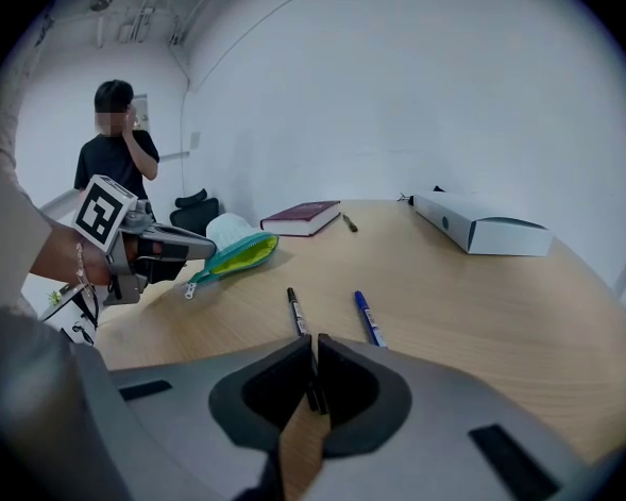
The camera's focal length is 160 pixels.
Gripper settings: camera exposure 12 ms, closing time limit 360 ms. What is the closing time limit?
The closing time limit is 360 ms.
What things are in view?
A wooden table holds pens, an open pouch, a dark red book and a white box, with grippers, a chair and a person also in view.
Tell me how far into the scene the blue pen @ x=366, y=317 sits, measured from the camera. (Unit: cm)
It's about 14.1 centimetres away.
Tell me how much more distant point x=265, y=152 is than the pouch @ x=234, y=255. (Unit: cm)
71.4 centimetres behind.
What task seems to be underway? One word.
Packing
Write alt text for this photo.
A gripper reaches toward pens on a wooden table while another gripper holds an open pouch.
